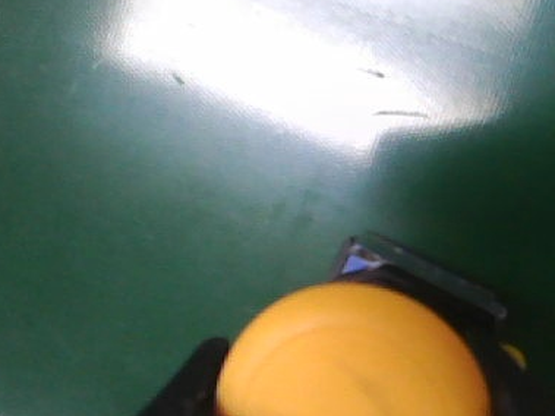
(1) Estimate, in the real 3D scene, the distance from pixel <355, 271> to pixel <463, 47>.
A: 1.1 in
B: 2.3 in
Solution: B
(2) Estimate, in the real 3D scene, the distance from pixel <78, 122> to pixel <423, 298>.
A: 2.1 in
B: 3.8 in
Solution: B
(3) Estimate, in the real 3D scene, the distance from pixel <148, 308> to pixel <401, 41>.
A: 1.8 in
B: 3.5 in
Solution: B
